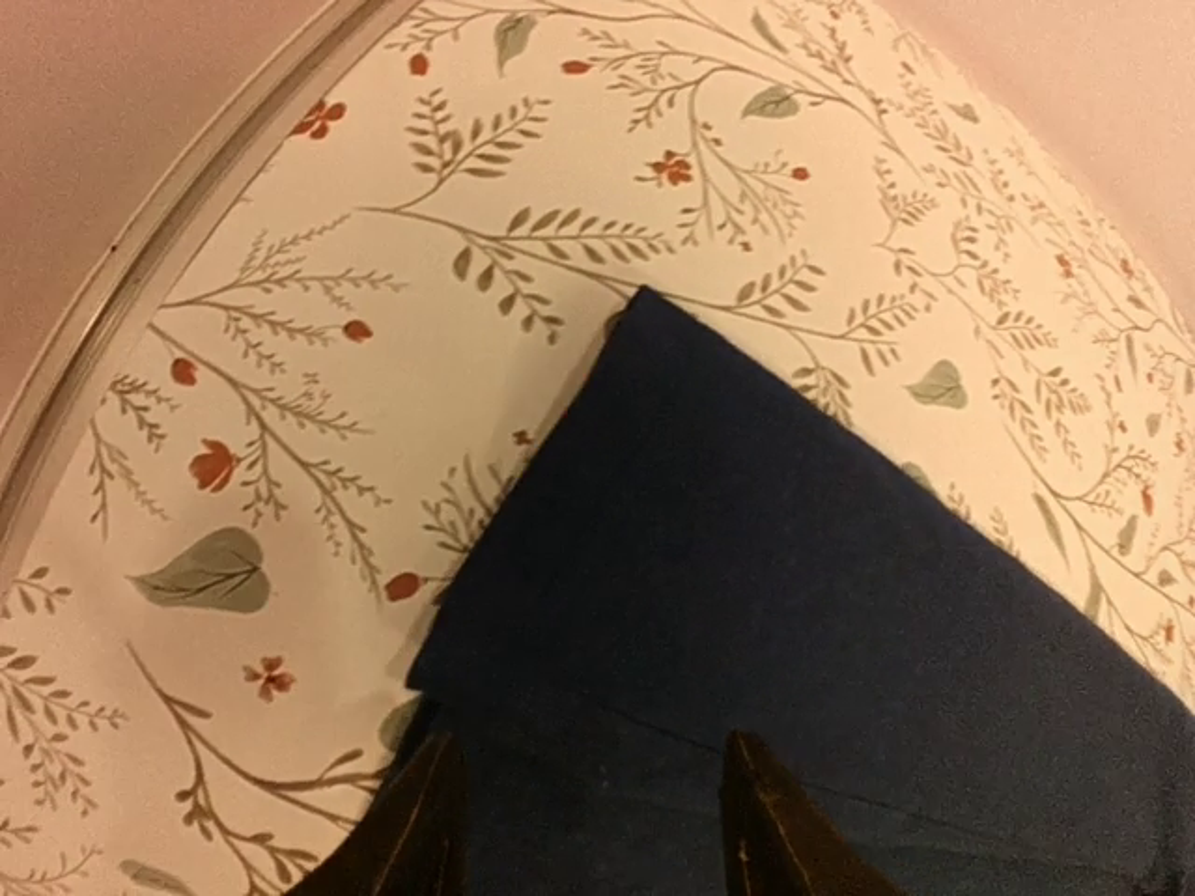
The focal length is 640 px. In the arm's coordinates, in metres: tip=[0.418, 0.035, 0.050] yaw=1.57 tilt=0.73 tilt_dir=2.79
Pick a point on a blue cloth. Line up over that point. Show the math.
Blue cloth: pixel (702, 564)
Where the gripper would land: (538, 713)
Offset right in the image ~ 0.040 m
Offset up in the image ~ 0.034 m
Image right, in the arm's axes = (cos(yaw), sin(yaw)) = (cos(1.57), sin(1.57)) = (0.001, 1.000)
Image up, in the arm's axes = (-sin(yaw), cos(yaw)) = (-1.000, 0.001)
Move = offset right * image right + offset up * image up = 0.040 * (0.001, 1.000) + 0.034 * (-1.000, 0.001) = (-0.034, 0.040) m
New position = tip + move = (0.418, 0.035) + (-0.034, 0.040) = (0.384, 0.075) m
Length of the move = sqrt((-0.034)**2 + 0.040**2) = 0.052 m
Already lined up (within 0.02 m)? 0.052 >= 0.02, so no
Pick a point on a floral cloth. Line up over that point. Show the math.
Floral cloth: pixel (333, 396)
Where the gripper would land: (538, 713)
Offset right in the image ~ -0.049 m
Offset up in the image ~ 0.071 m
Image right, in the arm's axes = (cos(yaw), sin(yaw)) = (cos(1.57), sin(1.57)) = (0.001, 1.000)
Image up, in the arm's axes = (-sin(yaw), cos(yaw)) = (-1.000, 0.001)
Move = offset right * image right + offset up * image up = -0.049 * (0.001, 1.000) + 0.071 * (-1.000, 0.001) = (-0.071, -0.049) m
New position = tip + move = (0.418, 0.035) + (-0.071, -0.049) = (0.347, -0.014) m
Length of the move = sqrt((-0.071)**2 + (-0.049)**2) = 0.086 m
Already lined up (within 0.02 m)? 0.086 >= 0.02, so no
